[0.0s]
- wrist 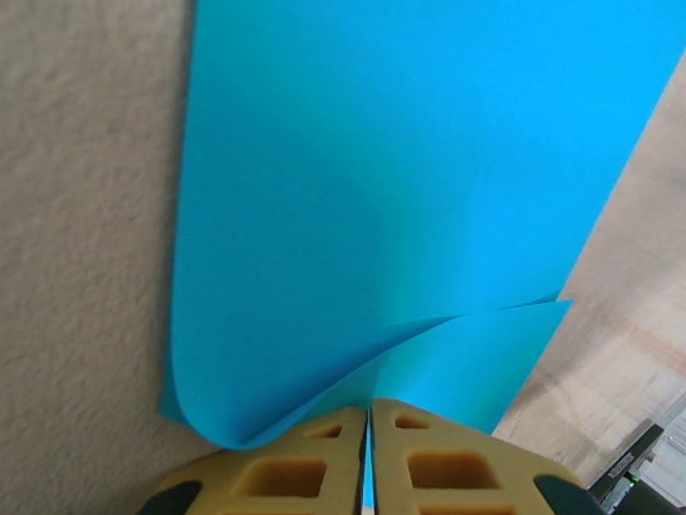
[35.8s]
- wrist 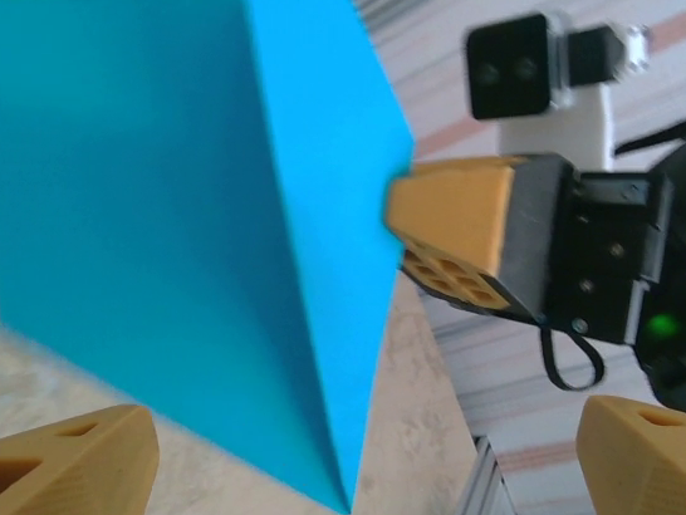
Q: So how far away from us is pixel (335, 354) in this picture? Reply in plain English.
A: 155 mm or so.
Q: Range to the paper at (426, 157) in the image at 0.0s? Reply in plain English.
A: The depth is 71 mm.
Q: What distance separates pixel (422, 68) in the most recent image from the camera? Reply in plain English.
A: Maybe 762 mm.
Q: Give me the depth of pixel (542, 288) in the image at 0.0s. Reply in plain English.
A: That's 121 mm.
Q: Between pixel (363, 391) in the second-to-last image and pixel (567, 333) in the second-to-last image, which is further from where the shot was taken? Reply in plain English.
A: Pixel (567, 333) in the second-to-last image.
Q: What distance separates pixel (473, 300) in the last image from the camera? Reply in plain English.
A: It's roughly 183 mm from the lens.
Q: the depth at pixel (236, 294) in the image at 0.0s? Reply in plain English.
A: It's about 61 mm away.
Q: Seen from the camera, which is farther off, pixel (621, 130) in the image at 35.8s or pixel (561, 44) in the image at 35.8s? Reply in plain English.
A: Probably pixel (621, 130) in the image at 35.8s.
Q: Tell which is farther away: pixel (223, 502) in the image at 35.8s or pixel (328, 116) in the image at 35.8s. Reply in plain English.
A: My answer is pixel (223, 502) in the image at 35.8s.
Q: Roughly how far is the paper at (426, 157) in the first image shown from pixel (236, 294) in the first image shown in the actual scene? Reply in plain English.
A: 33 mm or so.
